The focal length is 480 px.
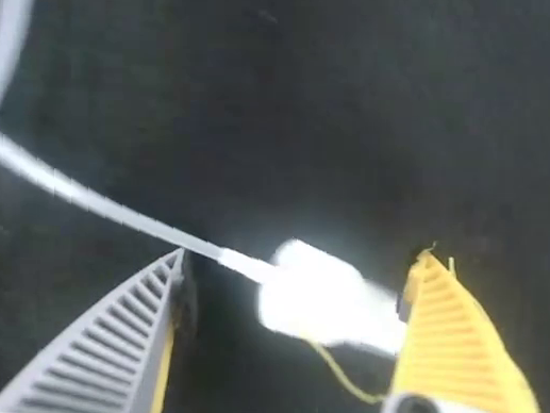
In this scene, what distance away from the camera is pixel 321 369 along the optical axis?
0.148 metres

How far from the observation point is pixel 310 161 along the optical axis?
14.8 centimetres

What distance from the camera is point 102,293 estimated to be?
0.417ft

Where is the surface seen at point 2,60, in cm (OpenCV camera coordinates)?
(-6.9, -3.7, 11.9)

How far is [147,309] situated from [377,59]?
0.105 metres

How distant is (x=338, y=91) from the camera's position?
0.151 meters

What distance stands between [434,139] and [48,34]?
0.121 meters

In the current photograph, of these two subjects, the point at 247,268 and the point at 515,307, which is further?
the point at 515,307

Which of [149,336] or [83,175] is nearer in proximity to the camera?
[149,336]

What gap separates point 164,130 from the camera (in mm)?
133

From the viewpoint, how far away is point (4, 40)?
119mm

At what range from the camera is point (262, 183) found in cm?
14.2

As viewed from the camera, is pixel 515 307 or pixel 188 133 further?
pixel 515 307

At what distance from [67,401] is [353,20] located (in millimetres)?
130

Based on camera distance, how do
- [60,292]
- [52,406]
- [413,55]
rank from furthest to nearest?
[413,55] → [60,292] → [52,406]

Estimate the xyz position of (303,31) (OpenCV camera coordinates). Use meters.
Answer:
(0.009, -0.053, 0.147)

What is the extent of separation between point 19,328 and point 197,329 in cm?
4.6

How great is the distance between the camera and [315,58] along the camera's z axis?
0.487ft

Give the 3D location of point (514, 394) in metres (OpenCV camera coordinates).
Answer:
(0.040, 0.032, 0.085)

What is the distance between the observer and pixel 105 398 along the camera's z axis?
8.3 cm

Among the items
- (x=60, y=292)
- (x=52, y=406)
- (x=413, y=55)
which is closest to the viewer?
(x=52, y=406)

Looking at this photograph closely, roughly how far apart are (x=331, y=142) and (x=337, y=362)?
67mm

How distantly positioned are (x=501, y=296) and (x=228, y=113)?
11.1 cm
